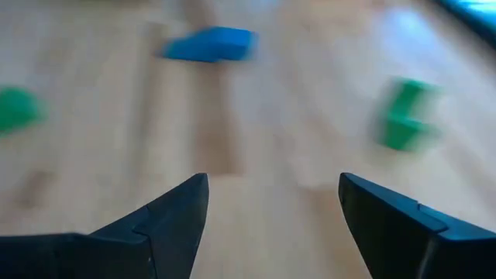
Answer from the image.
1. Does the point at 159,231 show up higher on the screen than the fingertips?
no
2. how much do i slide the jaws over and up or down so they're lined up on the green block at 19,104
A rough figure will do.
20 cm to the left, 1 cm up
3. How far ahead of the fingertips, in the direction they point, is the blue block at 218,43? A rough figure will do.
18 cm
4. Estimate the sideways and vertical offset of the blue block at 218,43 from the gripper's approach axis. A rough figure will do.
5 cm to the left, 6 cm up
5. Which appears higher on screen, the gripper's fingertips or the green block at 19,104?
the green block at 19,104
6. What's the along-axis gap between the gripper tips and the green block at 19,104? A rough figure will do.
11 cm
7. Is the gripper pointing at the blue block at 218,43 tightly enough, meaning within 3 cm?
no
